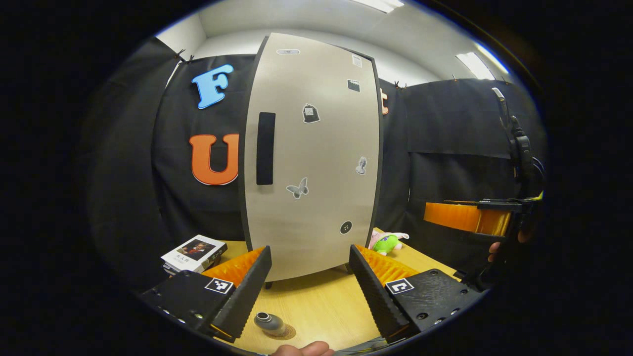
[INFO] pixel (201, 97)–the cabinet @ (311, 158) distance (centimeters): 80.9
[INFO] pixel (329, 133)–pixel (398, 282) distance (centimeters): 30.4
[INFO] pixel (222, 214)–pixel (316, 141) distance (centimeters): 68.1
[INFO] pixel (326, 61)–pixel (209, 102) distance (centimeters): 68.4
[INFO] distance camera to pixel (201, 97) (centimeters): 57.6
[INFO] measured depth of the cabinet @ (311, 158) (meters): 0.304
